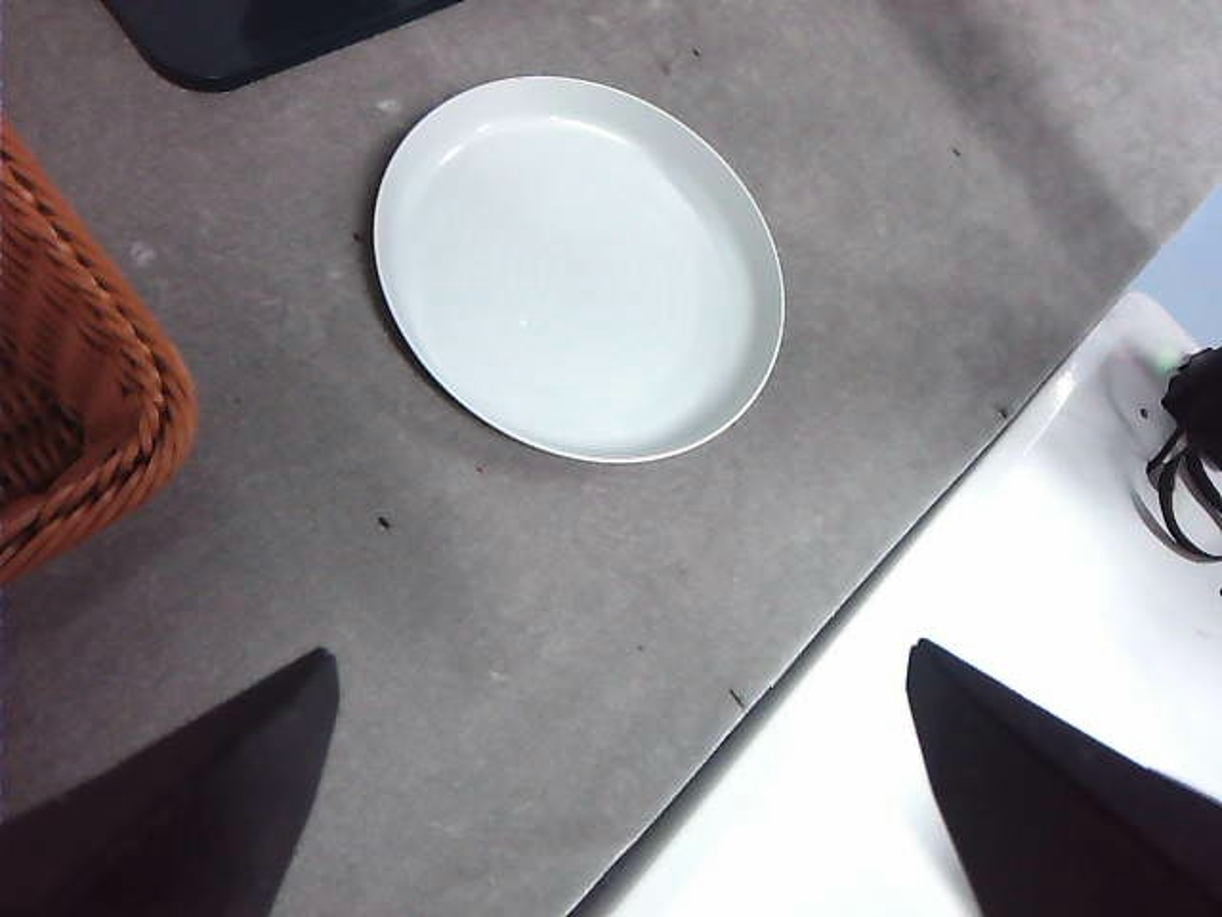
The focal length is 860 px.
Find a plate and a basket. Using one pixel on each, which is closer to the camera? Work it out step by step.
Plate: at (577, 270), depth ≈ 39.4 cm
Basket: at (67, 383), depth ≈ 28.6 cm
Compare the depths: 28.6 < 39.4
Answer: basket
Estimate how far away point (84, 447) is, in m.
0.29
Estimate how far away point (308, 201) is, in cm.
36.2
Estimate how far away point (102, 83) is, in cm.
34.7
